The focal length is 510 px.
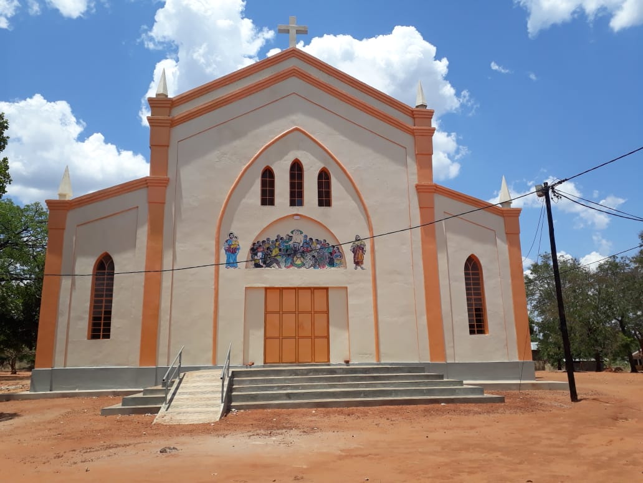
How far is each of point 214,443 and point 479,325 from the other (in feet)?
36.4

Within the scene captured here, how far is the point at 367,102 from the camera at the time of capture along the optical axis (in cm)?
1850

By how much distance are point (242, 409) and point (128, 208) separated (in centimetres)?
780

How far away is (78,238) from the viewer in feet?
53.2

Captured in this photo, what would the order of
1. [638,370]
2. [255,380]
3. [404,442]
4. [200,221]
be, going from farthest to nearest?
1. [638,370]
2. [200,221]
3. [255,380]
4. [404,442]

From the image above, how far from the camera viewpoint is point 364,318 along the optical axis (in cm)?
1669

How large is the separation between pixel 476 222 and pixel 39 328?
47.3ft

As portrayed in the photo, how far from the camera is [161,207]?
16562 mm

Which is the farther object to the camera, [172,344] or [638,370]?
[638,370]

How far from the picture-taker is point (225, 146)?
17.4 meters

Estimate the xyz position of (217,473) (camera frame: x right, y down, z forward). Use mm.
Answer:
(-1357, 3036, 6707)

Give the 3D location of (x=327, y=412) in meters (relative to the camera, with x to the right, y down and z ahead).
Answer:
(0.14, 4.07, 12.24)

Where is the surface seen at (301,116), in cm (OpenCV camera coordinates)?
(-69, -438, 1797)

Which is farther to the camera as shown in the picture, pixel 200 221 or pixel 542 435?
pixel 200 221

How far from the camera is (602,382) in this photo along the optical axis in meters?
21.0

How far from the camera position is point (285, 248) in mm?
16984

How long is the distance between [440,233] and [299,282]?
5.10 metres

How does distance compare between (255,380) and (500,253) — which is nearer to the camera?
(255,380)

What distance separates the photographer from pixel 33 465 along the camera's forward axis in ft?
24.9

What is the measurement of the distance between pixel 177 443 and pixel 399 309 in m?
9.42

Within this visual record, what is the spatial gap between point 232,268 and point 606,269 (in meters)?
26.9

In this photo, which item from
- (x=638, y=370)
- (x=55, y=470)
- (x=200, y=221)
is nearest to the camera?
(x=55, y=470)

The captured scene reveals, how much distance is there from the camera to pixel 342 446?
845 cm
